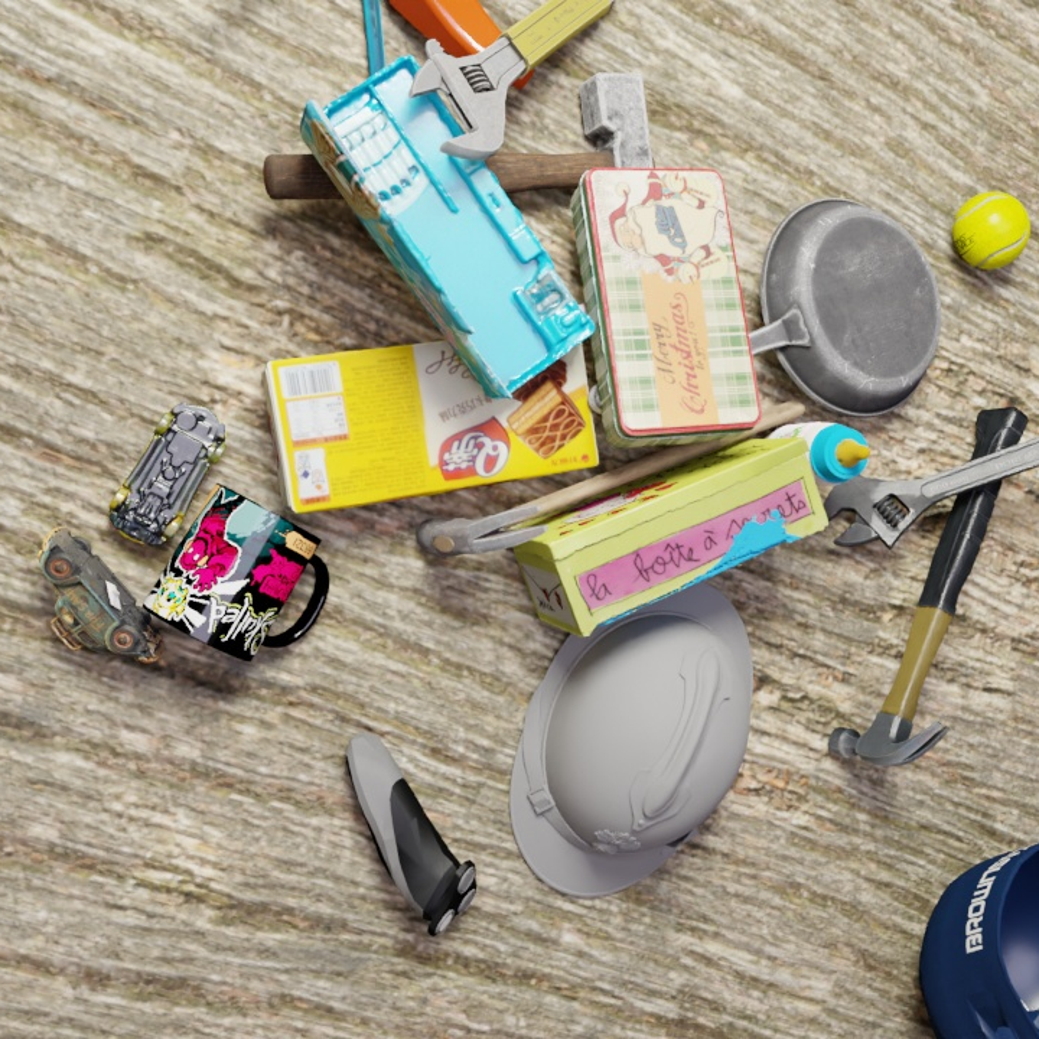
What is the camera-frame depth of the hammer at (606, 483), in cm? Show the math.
Edges: (420, 544), (802, 414)
Real span parallel to the image plane ≈ 31.4 cm
Span in pixels = √((802 - 420)² + (544 - 414)²) = 404 px
Focal length ≈ 1320 px
Distance = focal length × real span / span in pixels = 1320 × 31.4 / 404 = 102.6 cm
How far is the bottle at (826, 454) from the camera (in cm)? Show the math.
Edges: (767, 436), (864, 436)
Real span parallel to the image plane ≈ 7.7 cm
Span in pixels = 864 - 767 = 97 px
Distance = focal length × real span / span in pixels = 1320 × 7.7 / 97 = 104.8 cm
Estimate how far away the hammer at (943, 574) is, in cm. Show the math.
Edges: (1027, 420), (869, 764)
Real span parallel to the image plane ≈ 32.2 cm
Span in pixels = √((1027 - 869)² + (764 - 420)²) = 379 px
Distance = focal length × real span / span in pixels = 1320 × 32.2 / 379 = 112.1 cm
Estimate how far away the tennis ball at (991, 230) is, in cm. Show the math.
Edges: (951, 230), (1031, 229)
Real span parallel to the image plane ≈ 7.0 cm
Span in pixels = √((1031 - 951)² + (230 - 229)²) = 80 px
Distance = focal length × real span / span in pixels = 1320 × 7.0 / 80 = 115.5 cm
